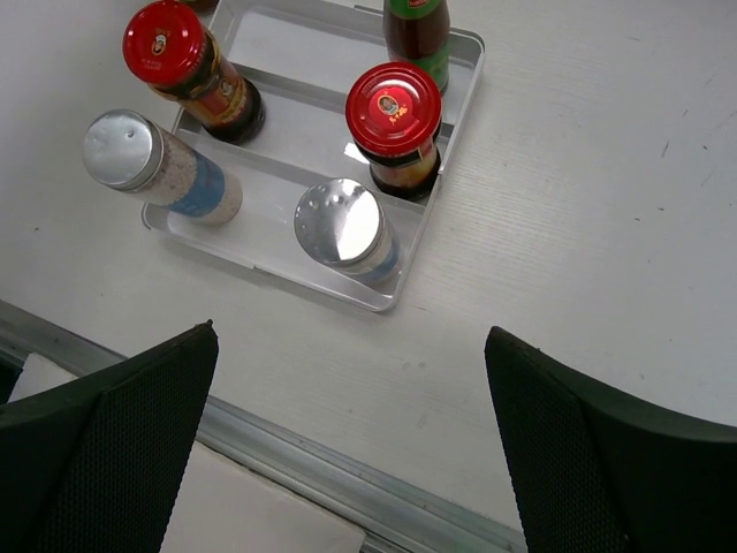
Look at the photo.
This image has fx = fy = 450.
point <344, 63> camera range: 459 mm
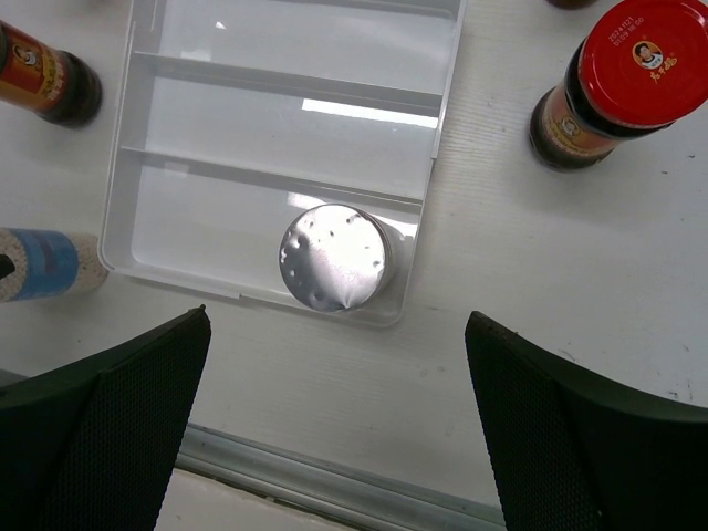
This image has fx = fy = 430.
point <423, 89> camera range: 358 mm
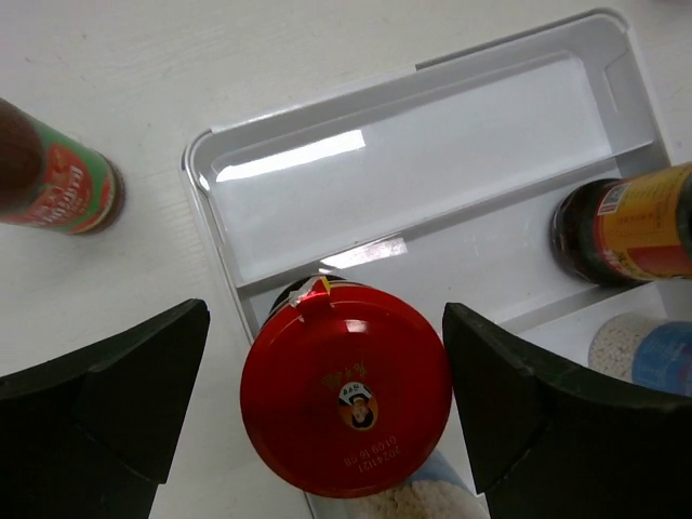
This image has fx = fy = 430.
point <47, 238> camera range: 260 mm
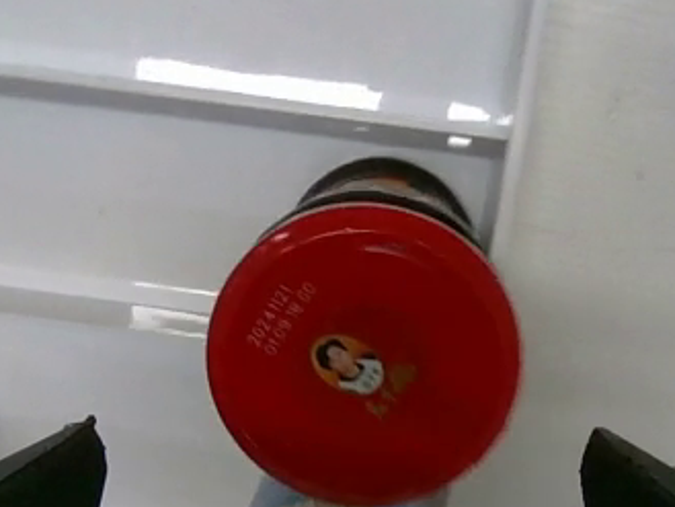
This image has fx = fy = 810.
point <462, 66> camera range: 283 mm
